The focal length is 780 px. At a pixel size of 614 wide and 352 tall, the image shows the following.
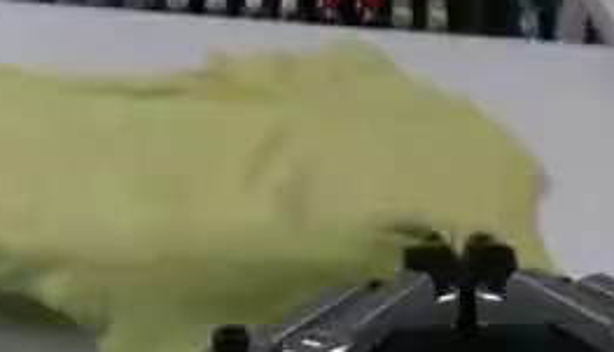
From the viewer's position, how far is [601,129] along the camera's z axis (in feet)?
1.898

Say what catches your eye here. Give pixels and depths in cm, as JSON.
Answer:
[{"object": "shirt", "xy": [82, 189], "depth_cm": 49.2}]

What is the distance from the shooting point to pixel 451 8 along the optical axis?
1536 mm

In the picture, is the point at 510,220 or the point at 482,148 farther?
the point at 482,148

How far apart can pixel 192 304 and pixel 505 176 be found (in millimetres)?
220

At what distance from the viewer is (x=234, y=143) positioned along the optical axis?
21.49 inches

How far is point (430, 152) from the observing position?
0.534 metres

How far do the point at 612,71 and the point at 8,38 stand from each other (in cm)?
54.4

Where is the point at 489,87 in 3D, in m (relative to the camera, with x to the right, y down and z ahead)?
(0.156, -0.075, 0.645)

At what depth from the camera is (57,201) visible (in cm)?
48.0

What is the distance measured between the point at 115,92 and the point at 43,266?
22.4 cm

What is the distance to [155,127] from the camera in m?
0.566

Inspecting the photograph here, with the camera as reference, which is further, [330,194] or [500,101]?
[500,101]

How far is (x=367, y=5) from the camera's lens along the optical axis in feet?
4.838

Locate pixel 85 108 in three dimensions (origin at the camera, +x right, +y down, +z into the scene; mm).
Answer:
(-156, -50, 591)

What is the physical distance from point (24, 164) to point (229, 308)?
0.199 meters

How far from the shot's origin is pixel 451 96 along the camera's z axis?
0.615 m

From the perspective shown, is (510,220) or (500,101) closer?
(510,220)
